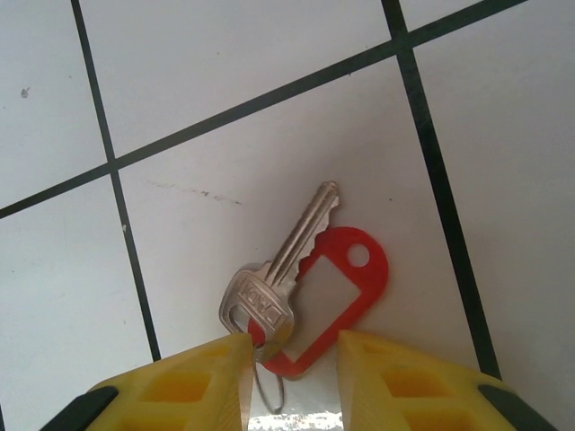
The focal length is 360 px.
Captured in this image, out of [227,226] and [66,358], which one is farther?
[66,358]

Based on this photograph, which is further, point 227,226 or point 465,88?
point 227,226

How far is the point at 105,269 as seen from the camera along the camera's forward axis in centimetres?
12.8

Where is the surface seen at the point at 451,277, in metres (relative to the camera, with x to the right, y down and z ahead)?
(0.039, 0.014, 0.084)

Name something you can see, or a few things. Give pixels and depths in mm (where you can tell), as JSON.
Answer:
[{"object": "small wire ring", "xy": [269, 391]}, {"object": "keys", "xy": [286, 251], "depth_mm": 98}, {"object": "red tag", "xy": [350, 283], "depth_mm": 93}]

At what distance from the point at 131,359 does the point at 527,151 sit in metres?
0.136

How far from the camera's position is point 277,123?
0.325 ft

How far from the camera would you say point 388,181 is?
0.290 feet

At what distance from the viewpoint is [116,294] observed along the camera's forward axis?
0.416ft

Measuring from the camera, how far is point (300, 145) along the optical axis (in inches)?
3.81

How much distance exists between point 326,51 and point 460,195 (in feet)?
0.163

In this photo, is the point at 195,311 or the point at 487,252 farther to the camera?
the point at 195,311

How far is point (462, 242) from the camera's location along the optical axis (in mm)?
83

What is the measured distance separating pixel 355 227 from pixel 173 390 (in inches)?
2.20

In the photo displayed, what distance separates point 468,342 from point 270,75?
85mm

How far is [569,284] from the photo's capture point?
0.075 metres

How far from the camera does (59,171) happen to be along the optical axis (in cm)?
13.5

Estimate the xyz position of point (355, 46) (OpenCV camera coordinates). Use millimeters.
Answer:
(17, -44, 90)
